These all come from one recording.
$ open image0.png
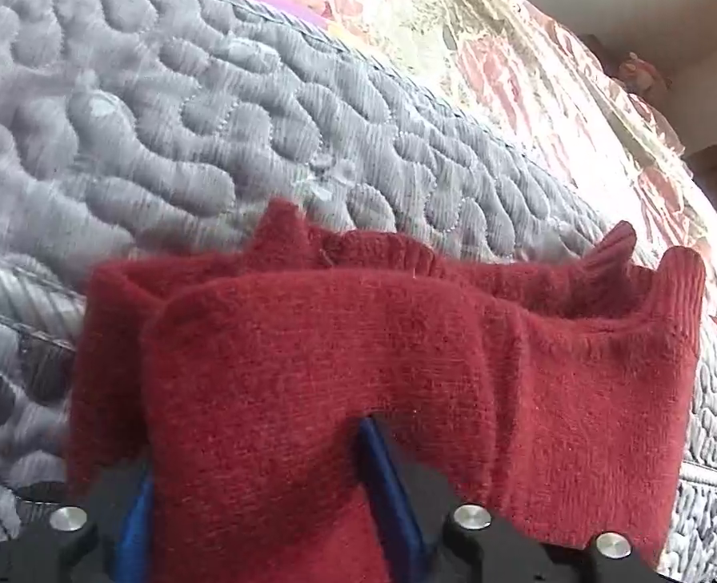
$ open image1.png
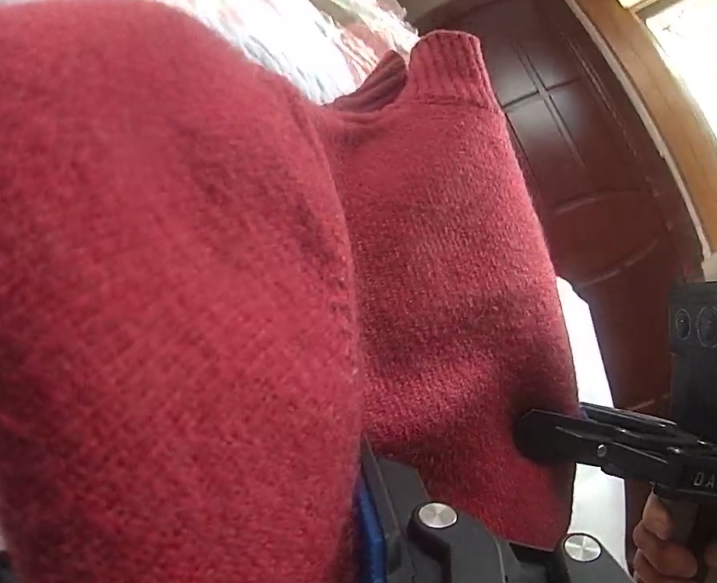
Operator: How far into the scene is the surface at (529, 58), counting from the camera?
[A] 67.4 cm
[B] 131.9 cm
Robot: B
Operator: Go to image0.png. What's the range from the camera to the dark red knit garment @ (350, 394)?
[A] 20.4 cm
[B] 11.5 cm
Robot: B
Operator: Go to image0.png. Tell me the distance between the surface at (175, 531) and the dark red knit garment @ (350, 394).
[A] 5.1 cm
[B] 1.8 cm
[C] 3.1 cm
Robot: A
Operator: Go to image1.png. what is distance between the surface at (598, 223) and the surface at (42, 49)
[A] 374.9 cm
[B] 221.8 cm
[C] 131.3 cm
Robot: C
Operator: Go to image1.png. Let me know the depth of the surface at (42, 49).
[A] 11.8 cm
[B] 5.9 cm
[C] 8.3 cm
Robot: B
